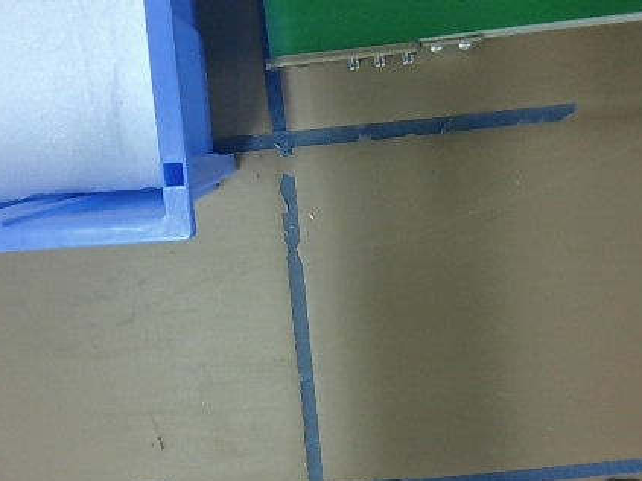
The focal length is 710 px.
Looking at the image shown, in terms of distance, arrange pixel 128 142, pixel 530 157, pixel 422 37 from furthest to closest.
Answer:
pixel 530 157 → pixel 128 142 → pixel 422 37

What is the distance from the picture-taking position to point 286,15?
36.5 centimetres

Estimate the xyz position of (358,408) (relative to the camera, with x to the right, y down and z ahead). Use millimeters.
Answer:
(25, 112, 471)

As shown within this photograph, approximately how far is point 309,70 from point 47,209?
0.577ft

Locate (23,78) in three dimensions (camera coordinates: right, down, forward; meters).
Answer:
(-0.174, -0.095, 0.414)

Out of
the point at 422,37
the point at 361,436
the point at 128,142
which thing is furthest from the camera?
the point at 361,436

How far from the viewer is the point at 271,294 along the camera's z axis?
1.513 feet

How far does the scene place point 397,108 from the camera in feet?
1.45

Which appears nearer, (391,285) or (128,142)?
(128,142)

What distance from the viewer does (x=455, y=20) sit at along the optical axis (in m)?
0.36

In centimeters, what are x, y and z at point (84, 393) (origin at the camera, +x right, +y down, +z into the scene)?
(-15.9, 10.3, 47.4)

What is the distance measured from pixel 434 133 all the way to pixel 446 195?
4.0 centimetres

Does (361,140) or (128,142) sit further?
(361,140)

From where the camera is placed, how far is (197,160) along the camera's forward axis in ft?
1.21

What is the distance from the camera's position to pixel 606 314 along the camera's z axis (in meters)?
0.46

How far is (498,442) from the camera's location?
0.47 meters

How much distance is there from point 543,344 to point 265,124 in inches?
9.08

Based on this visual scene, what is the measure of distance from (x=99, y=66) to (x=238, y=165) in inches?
3.94

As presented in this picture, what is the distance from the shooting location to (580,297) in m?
0.46

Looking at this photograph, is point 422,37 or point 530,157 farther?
point 530,157

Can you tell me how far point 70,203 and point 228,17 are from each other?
14.8 centimetres

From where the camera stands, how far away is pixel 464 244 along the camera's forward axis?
0.45 meters

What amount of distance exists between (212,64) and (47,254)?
0.16m
